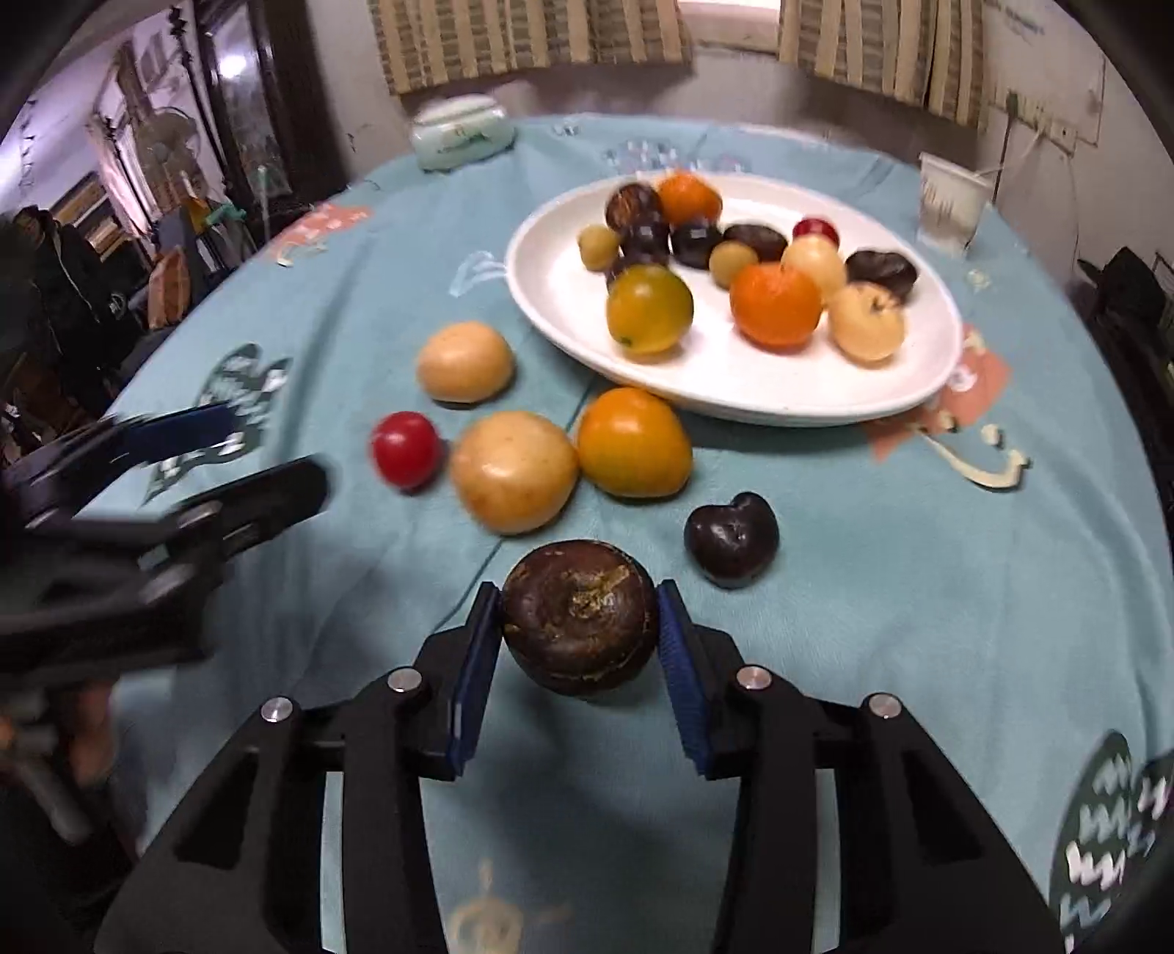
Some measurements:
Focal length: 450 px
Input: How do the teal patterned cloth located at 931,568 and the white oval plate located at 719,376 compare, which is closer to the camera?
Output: the teal patterned cloth
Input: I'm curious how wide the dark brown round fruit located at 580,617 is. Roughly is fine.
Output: ~4 centimeters
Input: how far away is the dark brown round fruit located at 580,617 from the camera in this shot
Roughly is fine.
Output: ~11 centimeters
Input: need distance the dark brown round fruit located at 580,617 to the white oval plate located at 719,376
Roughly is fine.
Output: ~13 centimeters
